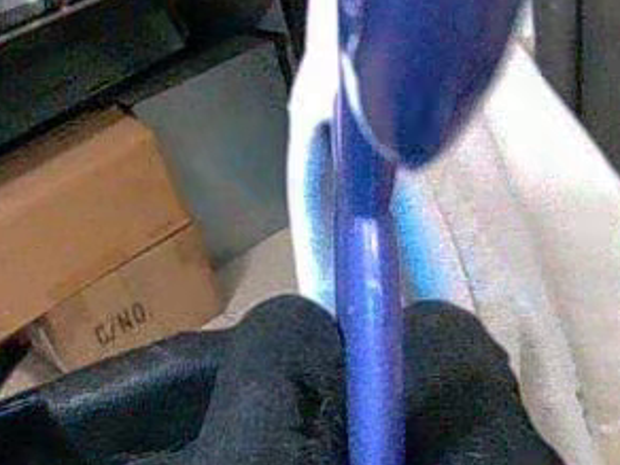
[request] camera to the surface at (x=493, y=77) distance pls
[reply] Roughly 65 mm
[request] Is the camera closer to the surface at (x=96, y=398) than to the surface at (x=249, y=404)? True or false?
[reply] False
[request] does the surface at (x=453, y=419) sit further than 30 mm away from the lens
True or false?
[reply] True
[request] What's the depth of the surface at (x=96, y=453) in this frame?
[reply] Roughly 144 mm
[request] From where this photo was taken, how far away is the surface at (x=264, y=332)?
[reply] Roughly 85 mm
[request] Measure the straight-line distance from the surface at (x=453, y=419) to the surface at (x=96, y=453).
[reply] Roughly 90 mm
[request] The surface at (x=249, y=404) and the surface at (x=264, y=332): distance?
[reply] Roughly 15 mm
